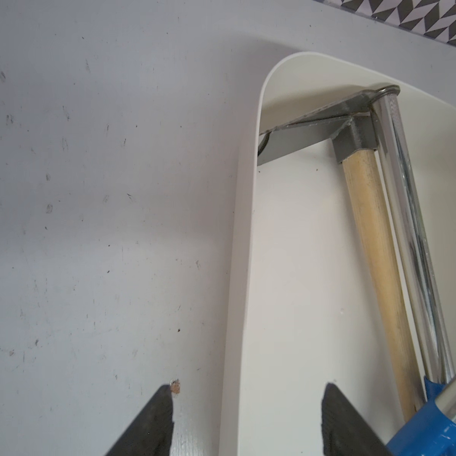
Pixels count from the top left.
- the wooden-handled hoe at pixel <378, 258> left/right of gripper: right
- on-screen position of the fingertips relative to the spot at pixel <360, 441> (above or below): above
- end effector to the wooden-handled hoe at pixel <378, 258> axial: 15.1 cm
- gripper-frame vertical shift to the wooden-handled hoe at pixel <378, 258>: down: 4.1 cm
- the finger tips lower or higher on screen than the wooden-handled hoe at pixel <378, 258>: lower
